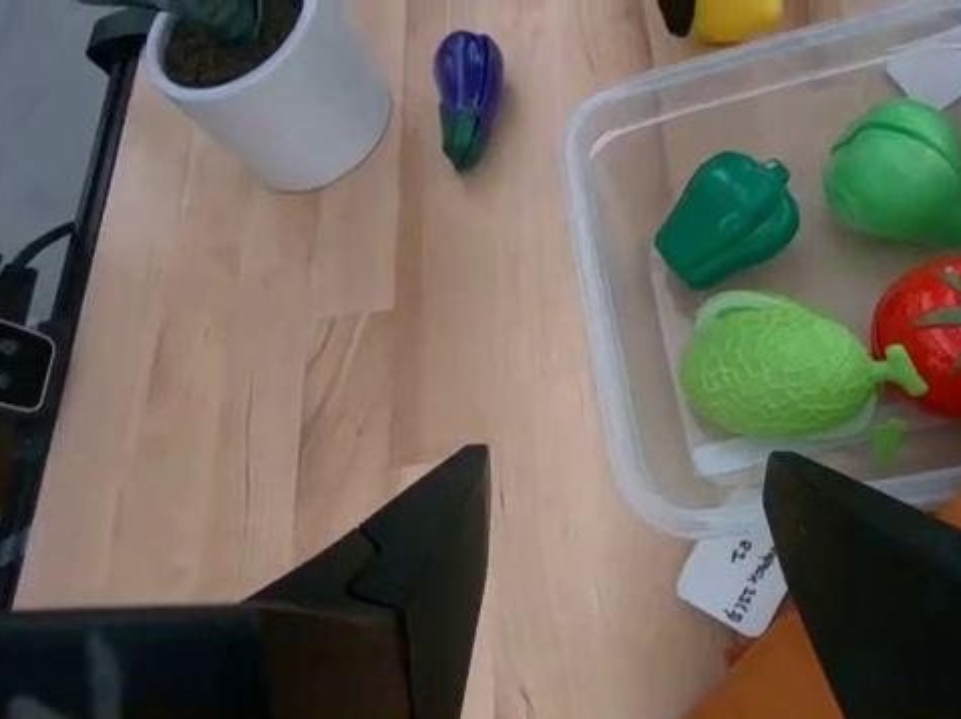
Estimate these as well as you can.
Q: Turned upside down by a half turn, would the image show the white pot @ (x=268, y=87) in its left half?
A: No.
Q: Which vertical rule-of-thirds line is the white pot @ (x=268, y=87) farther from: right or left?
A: Right.
